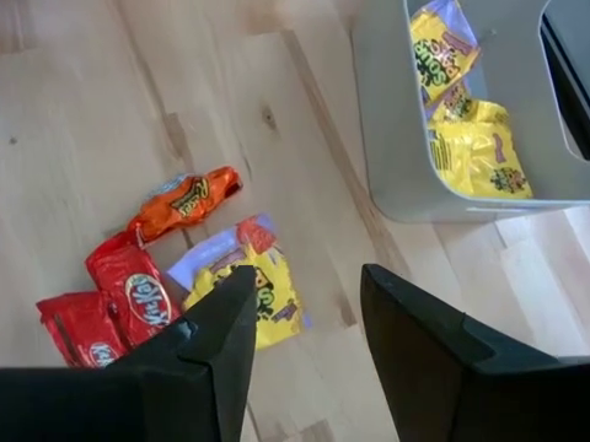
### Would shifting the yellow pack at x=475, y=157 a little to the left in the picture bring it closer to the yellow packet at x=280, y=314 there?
Yes.

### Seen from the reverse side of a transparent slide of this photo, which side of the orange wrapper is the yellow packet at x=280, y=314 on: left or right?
Left.

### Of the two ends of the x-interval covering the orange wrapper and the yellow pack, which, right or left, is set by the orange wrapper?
Left.

